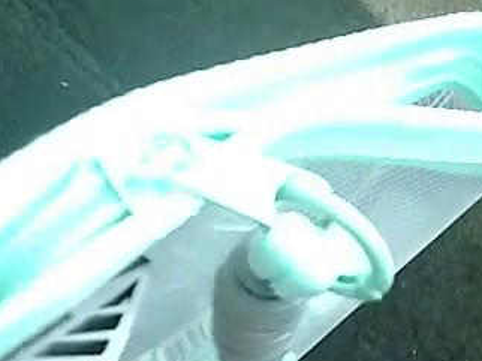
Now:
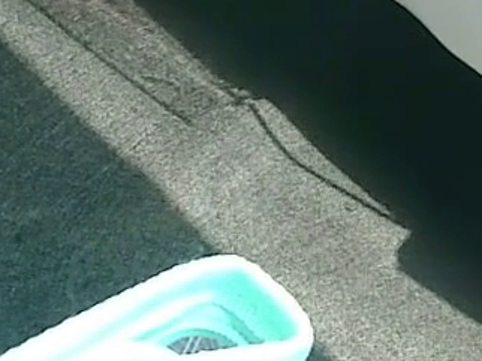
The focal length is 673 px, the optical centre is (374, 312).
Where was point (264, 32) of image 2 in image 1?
out of view
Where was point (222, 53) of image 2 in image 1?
out of view
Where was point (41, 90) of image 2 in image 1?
out of view
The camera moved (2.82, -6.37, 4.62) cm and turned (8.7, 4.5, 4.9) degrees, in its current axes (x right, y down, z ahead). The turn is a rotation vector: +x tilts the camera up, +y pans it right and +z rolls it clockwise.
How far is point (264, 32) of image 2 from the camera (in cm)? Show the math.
In image 1: out of view, so can't triangulate
Depth by eye ≈ 28.6 cm
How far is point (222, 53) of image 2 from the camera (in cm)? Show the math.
In image 1: out of view, so can't triangulate
Depth by eye ≈ 28.2 cm
